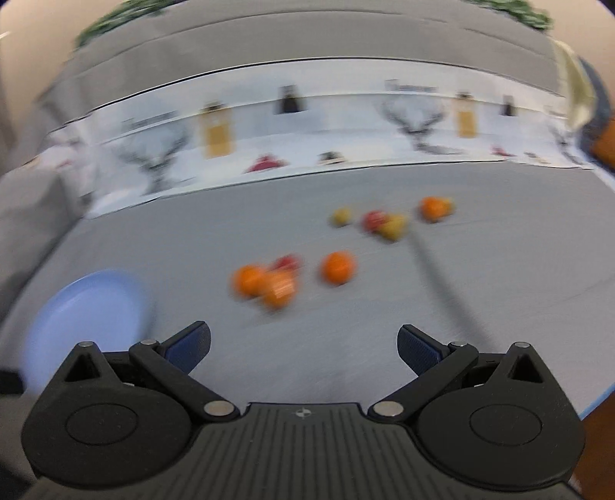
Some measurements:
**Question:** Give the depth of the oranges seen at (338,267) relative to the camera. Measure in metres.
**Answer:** ~0.33 metres.

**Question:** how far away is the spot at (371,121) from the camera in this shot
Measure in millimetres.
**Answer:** ~598 millimetres.

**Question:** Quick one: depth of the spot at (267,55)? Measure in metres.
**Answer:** ~0.51 metres.

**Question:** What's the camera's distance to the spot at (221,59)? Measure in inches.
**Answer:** ~20 inches.

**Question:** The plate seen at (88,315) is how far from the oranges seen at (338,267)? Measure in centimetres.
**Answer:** ~33 centimetres.

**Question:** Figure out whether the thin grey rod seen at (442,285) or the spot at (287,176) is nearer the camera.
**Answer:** The thin grey rod seen at (442,285).

